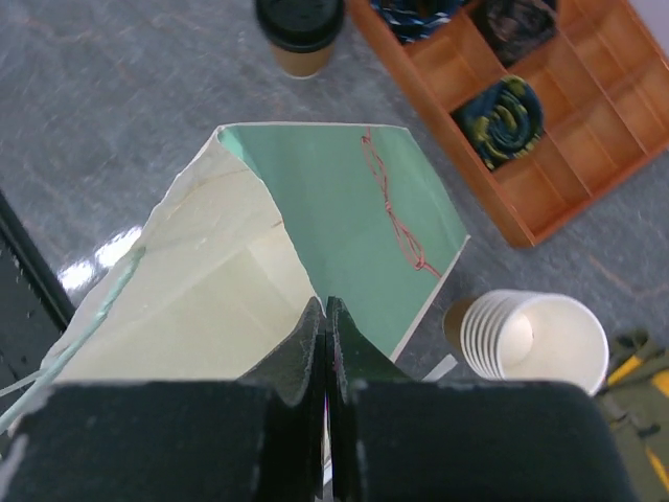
Along the camera's viewing axis, the spot at pixel (280,363) is 9 centimetres out.
From the look of it, the spot at pixel (568,76) is 48 centimetres from the camera.
Behind the spot at pixel (465,329), at a greater camera distance, sits the spot at pixel (42,183), by 7 centimetres.
The z-distance from the camera to the spot at pixel (101,221) is 45 centimetres.
The spot at pixel (25,20) lies at roughly 46 centimetres from the camera.
From where the picture was taken, the spot at pixel (474,293) is about 48 centimetres away.
The segment joining the spot at pixel (42,183) and the spot at pixel (568,76) has a length of 62 centimetres.
